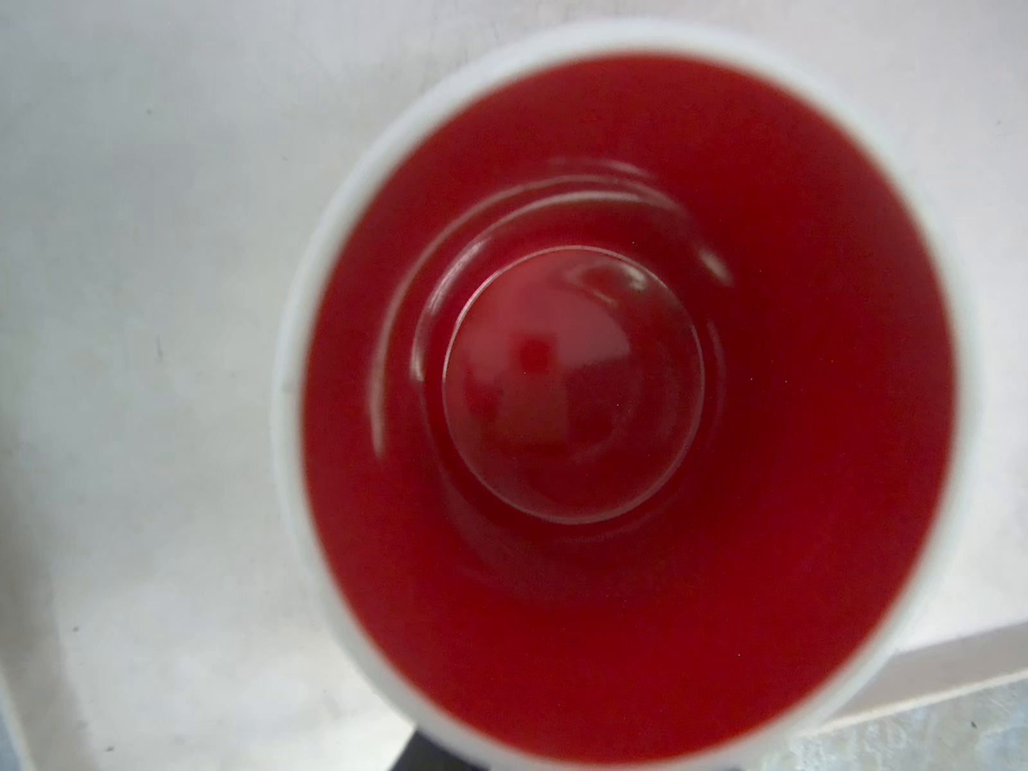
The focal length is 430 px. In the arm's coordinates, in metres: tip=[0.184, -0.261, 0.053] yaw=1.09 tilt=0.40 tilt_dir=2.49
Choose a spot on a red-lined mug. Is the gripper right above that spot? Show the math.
Red-lined mug: pixel (623, 371)
Where the gripper would land: (543, 561)
Offset right in the picture ≈ 0.023 m
Offset up in the picture ≈ 0.055 m
Picture right, in the arm's axes = (cos(yaw), sin(yaw)) = (cos(1.09), sin(1.09)) = (0.462, 0.887)
Picture up, in the arm's axes = (-sin(yaw), cos(yaw)) = (-0.887, 0.462)
Move = offset right * picture right + offset up * picture up = 0.023 * (0.462, 0.887) + 0.055 * (-0.887, 0.462) = (-0.038, 0.046) m
New position = tip + move = (0.184, -0.261) + (-0.038, 0.046) = (0.146, -0.215) m
Distance to move = sqrt((-0.038)^2 + 0.046^2) = 0.060 m
Lined up (within 0.02 m)? 0.060 >= 0.02, so no
